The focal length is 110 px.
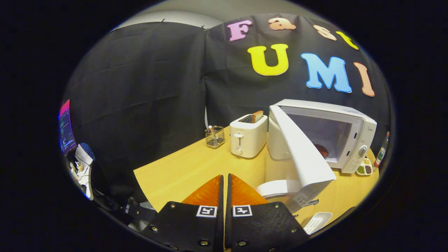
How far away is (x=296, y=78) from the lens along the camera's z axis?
0.581 metres

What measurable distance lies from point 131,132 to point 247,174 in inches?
31.18

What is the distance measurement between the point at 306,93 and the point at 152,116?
1075 mm

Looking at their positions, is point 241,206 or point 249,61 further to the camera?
point 249,61

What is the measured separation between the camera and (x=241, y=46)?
68.4 centimetres

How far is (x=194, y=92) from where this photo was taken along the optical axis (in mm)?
893

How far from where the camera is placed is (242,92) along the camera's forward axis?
828 mm

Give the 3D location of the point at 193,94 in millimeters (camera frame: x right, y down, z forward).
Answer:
(-283, -341, 892)

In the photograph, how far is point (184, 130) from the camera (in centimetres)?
90.3

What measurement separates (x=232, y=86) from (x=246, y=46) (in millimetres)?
423

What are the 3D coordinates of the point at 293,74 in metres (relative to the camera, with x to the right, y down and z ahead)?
(0.440, -0.425, 0.582)

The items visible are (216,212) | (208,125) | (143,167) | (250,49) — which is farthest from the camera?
(208,125)

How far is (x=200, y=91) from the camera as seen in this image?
93.2cm

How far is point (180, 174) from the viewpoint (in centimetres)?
39.0

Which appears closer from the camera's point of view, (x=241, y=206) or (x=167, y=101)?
(x=241, y=206)

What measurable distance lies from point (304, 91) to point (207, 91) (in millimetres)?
796

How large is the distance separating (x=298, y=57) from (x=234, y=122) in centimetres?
69.3

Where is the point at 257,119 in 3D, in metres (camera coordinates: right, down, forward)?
(0.132, -0.054, 0.480)

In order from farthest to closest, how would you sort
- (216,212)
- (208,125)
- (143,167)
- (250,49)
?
(208,125)
(250,49)
(143,167)
(216,212)

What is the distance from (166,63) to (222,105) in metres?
0.629

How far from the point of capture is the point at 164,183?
1.090 ft

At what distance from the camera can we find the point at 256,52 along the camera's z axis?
650 mm
